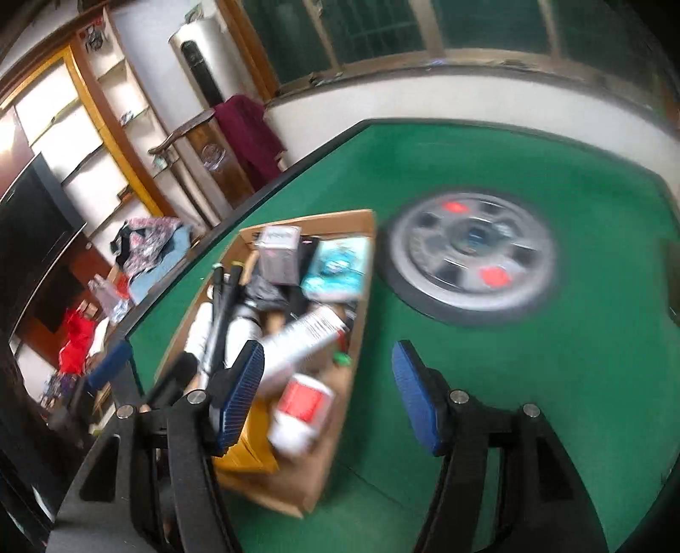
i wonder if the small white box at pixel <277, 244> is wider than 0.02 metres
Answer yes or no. Yes.
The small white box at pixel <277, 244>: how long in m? I'd guess 0.06 metres.
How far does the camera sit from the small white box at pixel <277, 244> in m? It's roughly 0.22 metres from the lens.
